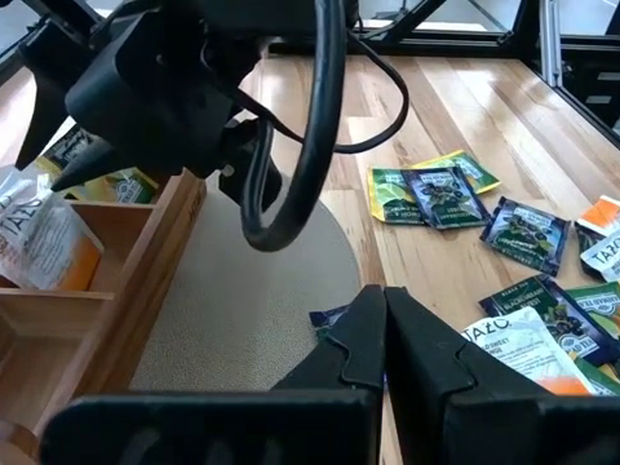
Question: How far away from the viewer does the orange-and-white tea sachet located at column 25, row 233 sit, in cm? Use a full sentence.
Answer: Measured from the camera, the orange-and-white tea sachet located at column 25, row 233 is 24.7 centimetres away.

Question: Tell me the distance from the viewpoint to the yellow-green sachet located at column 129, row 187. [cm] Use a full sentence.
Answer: The yellow-green sachet located at column 129, row 187 is at a depth of 34.4 centimetres.

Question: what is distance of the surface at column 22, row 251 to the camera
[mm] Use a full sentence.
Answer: In camera coordinates, the surface at column 22, row 251 has a depth of 247 millimetres.

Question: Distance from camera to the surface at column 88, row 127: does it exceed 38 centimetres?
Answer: no

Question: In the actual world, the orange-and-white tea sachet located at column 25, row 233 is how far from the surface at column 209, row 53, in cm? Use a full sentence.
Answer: distance from the orange-and-white tea sachet located at column 25, row 233 to the surface at column 209, row 53 is roughly 14.7 centimetres

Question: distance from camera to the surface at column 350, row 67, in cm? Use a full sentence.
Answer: The distance between the lens and the surface at column 350, row 67 is 60.9 centimetres.

